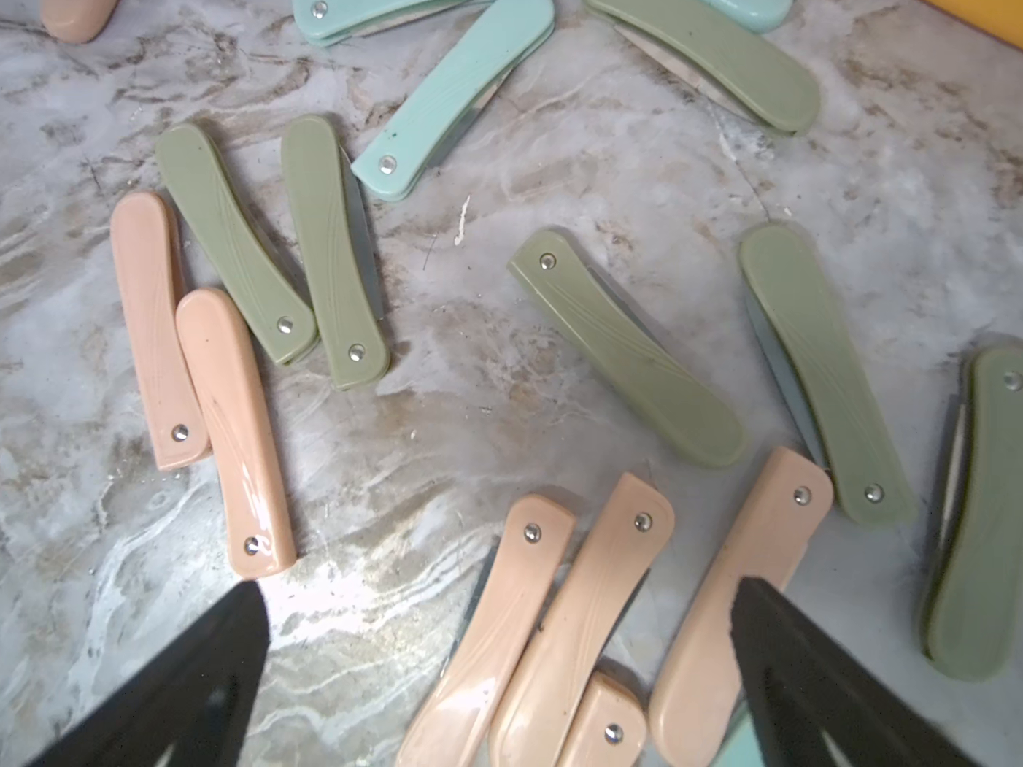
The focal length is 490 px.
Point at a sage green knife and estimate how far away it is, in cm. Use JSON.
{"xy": [276, 315], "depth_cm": 18.1}
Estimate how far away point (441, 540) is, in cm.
17.5
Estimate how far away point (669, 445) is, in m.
0.173
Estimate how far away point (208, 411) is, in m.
0.177
